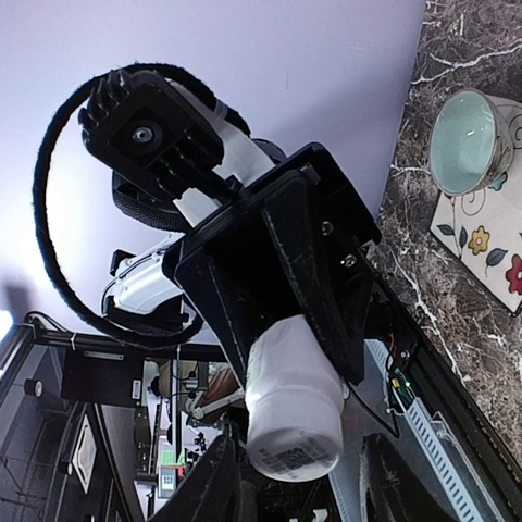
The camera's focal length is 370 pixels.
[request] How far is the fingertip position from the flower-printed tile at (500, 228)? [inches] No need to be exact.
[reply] About 15 inches.
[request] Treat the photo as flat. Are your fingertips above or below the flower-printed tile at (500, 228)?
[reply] Below.
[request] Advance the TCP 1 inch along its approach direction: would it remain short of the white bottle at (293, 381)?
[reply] no
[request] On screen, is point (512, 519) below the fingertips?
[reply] Yes.
